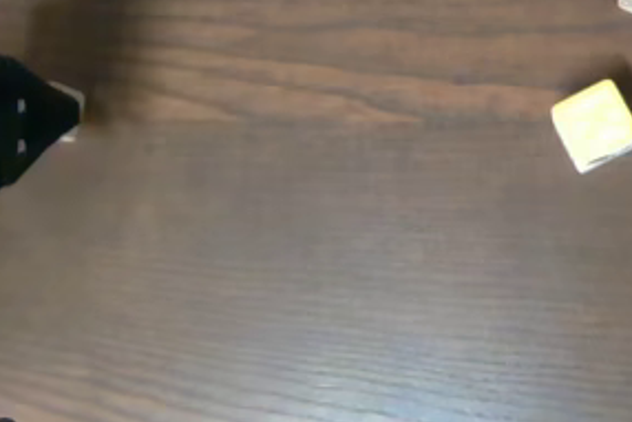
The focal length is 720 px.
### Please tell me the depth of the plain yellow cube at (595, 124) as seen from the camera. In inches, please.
12.8 in

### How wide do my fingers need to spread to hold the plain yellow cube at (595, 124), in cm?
3.2 cm

